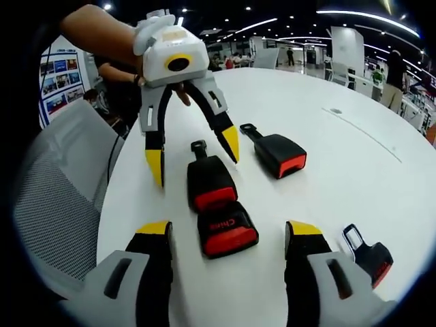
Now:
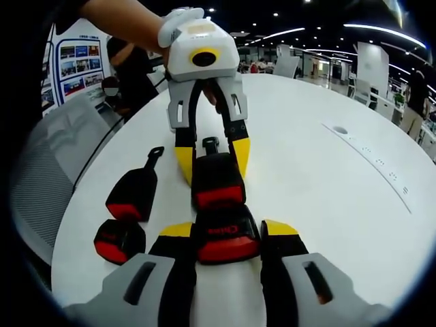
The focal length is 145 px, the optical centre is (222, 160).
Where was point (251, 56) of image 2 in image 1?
[224, 52]
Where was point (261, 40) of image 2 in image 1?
[234, 35]
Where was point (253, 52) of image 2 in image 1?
[225, 48]
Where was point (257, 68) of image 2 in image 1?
[232, 63]
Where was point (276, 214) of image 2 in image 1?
[324, 168]
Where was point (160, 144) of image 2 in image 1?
[196, 137]
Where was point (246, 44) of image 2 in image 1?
[219, 40]
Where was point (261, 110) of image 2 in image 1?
[268, 101]
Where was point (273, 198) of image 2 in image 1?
[317, 159]
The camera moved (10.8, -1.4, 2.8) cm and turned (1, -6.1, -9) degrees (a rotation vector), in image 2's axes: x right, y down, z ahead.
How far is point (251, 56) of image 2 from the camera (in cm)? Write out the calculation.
Match in image 1: (224, 52)
Lens distortion: too large to triangulate
Depth by eye: about 477.8 cm
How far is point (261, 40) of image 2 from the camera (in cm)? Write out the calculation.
Match in image 1: (234, 35)
Lens distortion: too large to triangulate
Depth by eye: about 429.7 cm
